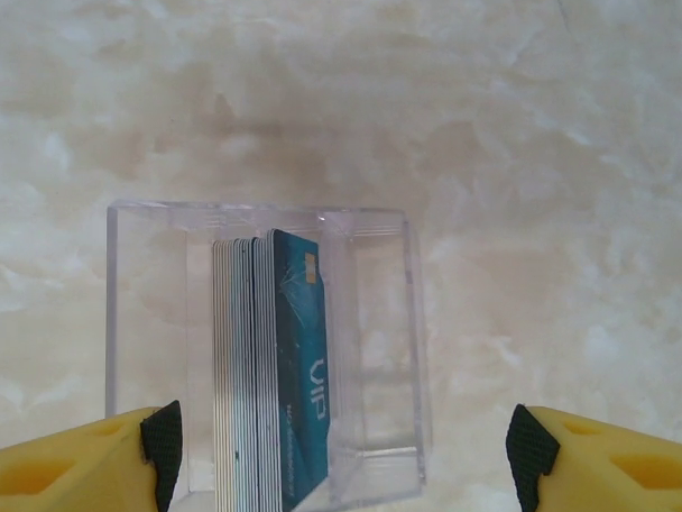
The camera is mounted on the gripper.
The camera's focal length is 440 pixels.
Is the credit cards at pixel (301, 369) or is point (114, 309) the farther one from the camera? I think point (114, 309).
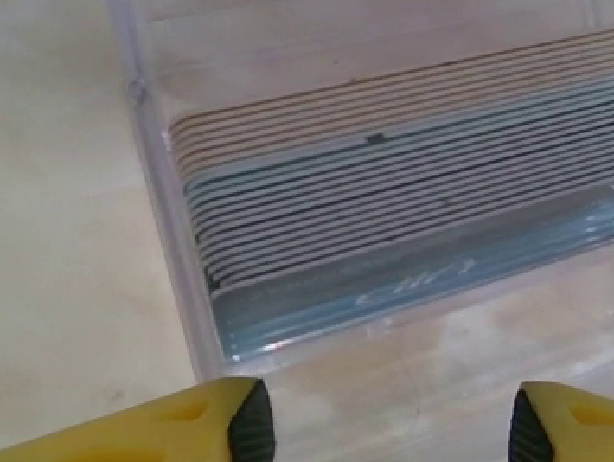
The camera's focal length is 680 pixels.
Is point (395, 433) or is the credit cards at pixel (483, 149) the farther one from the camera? I think point (395, 433).
